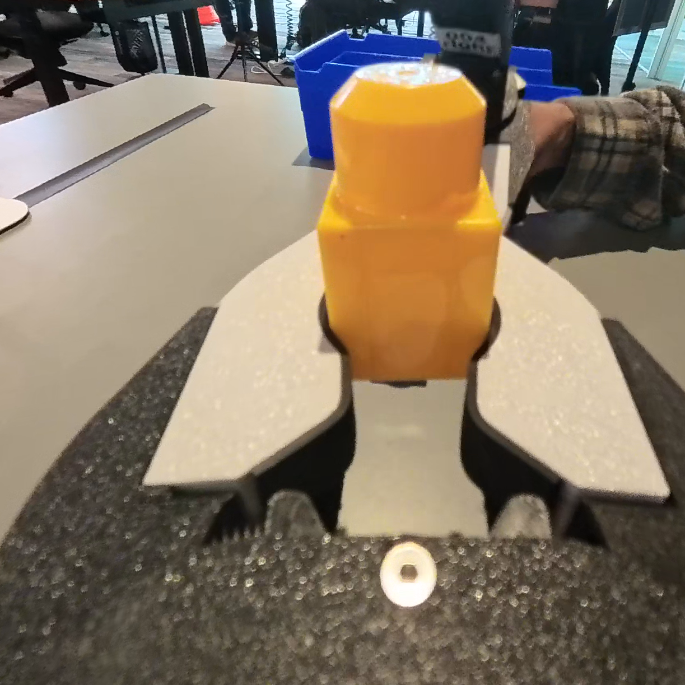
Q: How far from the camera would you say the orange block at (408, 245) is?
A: 7 centimetres
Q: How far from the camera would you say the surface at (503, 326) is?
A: 9 centimetres
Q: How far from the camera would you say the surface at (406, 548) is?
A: 6 centimetres
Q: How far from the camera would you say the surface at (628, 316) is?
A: 29 centimetres
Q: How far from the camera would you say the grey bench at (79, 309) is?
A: 31 centimetres
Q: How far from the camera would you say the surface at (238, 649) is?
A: 5 centimetres
